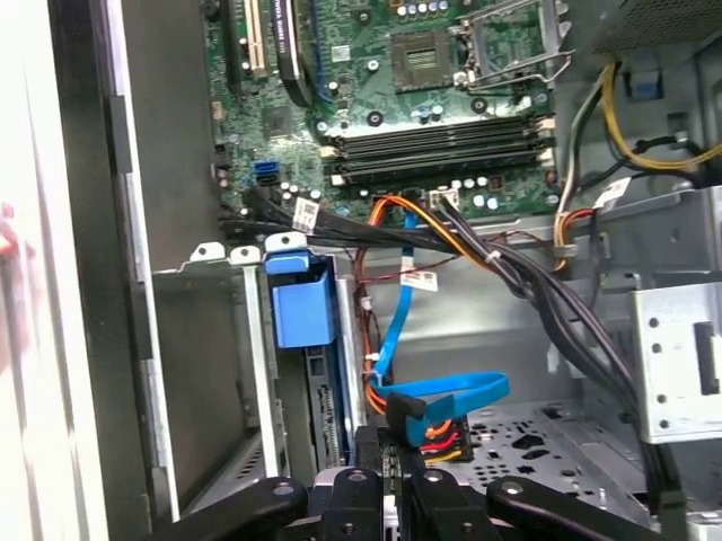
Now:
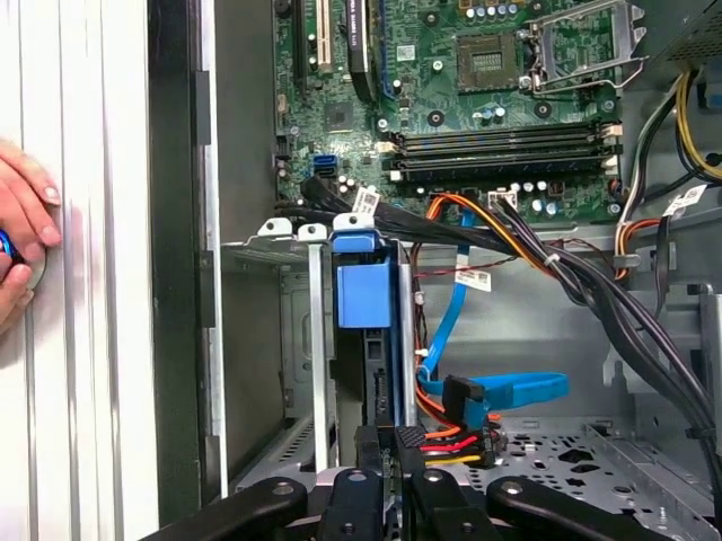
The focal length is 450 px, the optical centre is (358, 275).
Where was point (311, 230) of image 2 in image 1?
[244, 253]
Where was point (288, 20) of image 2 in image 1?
[218, 24]
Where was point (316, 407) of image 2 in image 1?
[264, 427]
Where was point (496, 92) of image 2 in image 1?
[433, 90]
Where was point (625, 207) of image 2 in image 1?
[562, 198]
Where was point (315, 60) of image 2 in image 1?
[248, 65]
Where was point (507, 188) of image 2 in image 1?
[448, 186]
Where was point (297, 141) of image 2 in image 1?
[237, 149]
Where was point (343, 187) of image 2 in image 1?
[286, 194]
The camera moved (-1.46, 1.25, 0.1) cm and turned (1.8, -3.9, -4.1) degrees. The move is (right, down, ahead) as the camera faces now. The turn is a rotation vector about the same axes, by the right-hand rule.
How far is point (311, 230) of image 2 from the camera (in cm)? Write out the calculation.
Same point in image 1: (244, 253)
Lens distortion: small
Corrected for the turn = (244, 253) rotated by (-1.8, 3.9, 4.1) degrees = (278, 260)
Shift in x = 278 - 311 = -33 px
Pixels from centre = 278 - 358 = -80 px
Depth = (focal length * move right - pixels from centre * move ahead) / shift = (450 * (-1.46) - (-80) * 0.1) / (-33) = (-657 - (-8)) / (-33) = -649 / (-33) = 19.7 cm
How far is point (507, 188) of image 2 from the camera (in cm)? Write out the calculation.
Same point in image 1: (448, 186)
Lens distortion: small
Corrected for the turn = (448, 186) rotated by (-1.8, 3.9, 4.1) degrees = (485, 207)
Shift in x = 485 - 507 = -22 px
Pixels from centre = 485 - 358 = 127 px
Depth = (focal length * move right - pixels from centre * move ahead) / shift = (450 * (-1.46) - 127 * 0.1) / (-22) = (-657 - 12.7) / (-22) = -669.7 / (-22) = 30.4 cm
